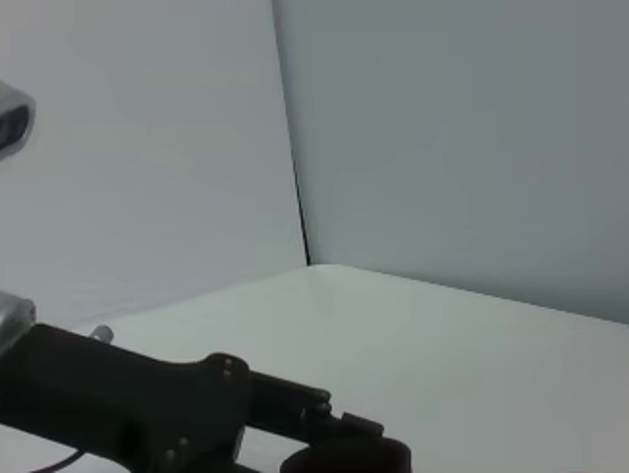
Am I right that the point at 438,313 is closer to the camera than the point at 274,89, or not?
yes
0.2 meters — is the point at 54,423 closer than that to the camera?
no
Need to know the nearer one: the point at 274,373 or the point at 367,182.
point at 274,373
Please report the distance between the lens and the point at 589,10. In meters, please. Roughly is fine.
0.68
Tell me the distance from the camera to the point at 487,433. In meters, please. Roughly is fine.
0.56
